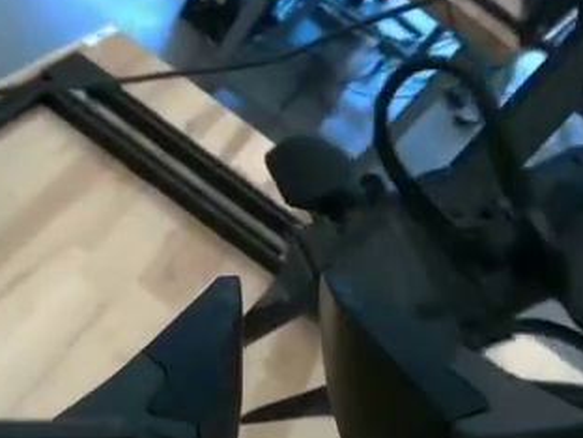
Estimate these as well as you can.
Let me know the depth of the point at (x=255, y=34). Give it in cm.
It's about 221.2 cm away.

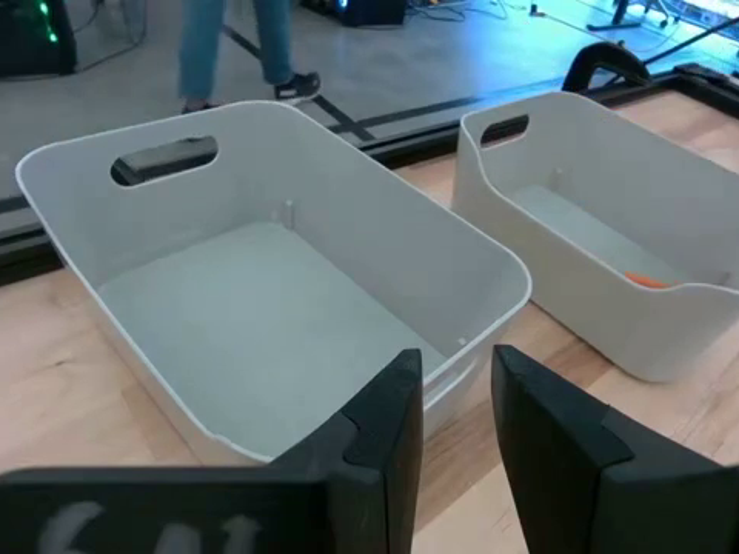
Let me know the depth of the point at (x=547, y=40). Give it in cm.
It's about 335.4 cm away.

